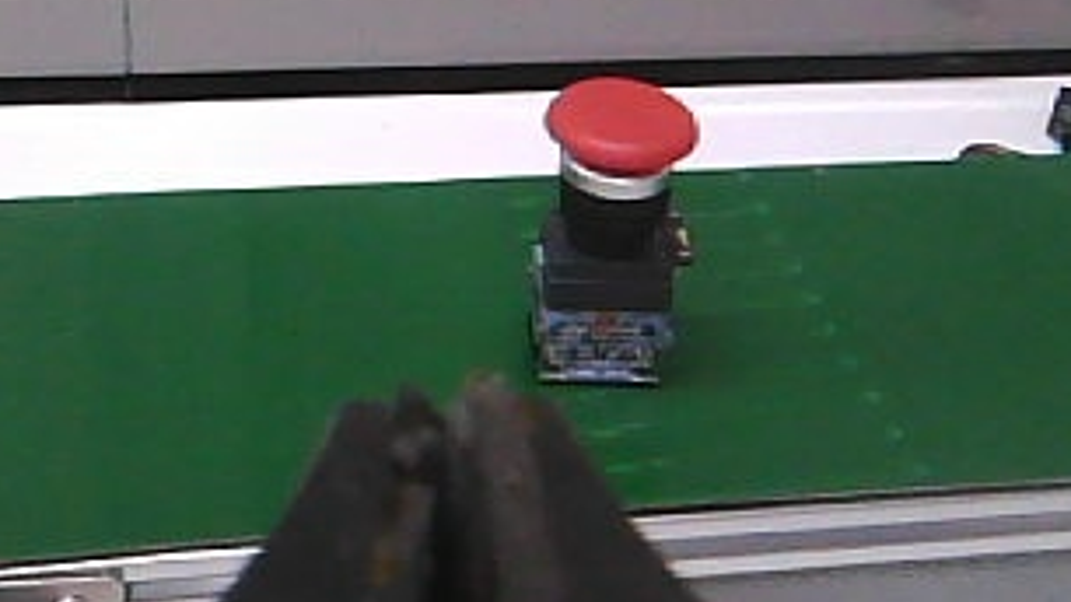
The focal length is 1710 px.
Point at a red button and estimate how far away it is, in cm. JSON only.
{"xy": [621, 127], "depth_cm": 42.1}
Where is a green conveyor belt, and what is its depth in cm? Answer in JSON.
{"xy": [99, 372], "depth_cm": 44.5}
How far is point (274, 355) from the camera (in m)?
0.45
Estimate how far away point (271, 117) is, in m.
0.69
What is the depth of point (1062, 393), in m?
0.46
